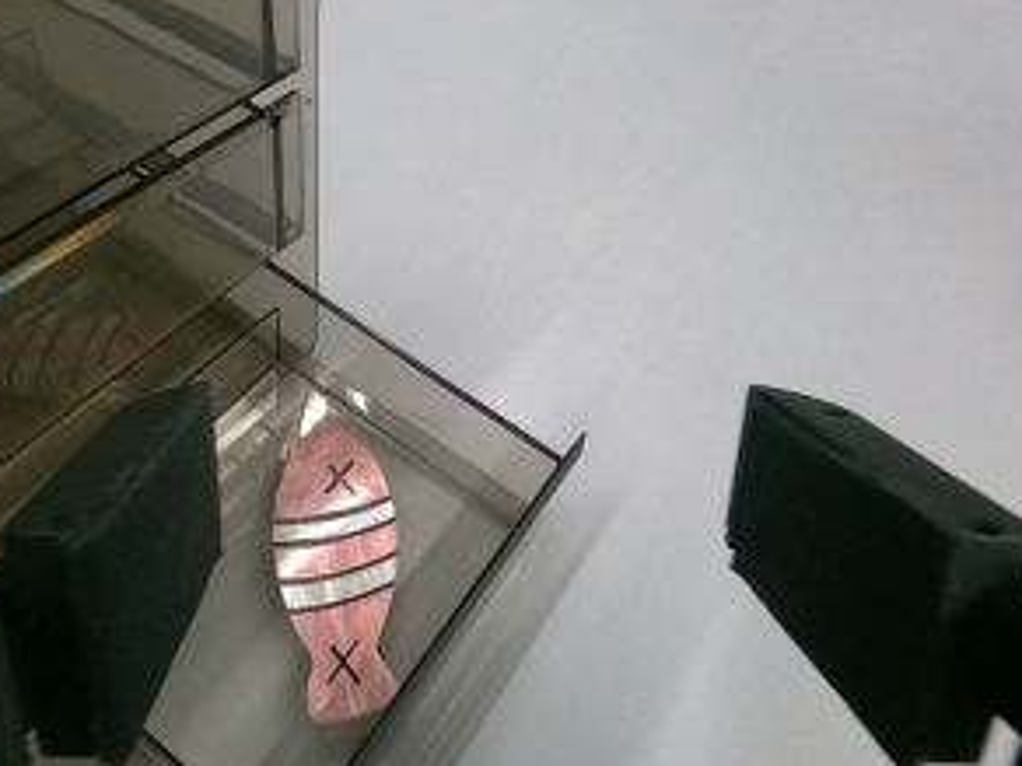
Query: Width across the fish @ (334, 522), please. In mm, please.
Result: Around 21mm.
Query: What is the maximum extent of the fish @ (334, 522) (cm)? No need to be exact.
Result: Around 6cm.
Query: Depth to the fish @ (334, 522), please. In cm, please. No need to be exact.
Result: Around 14cm.
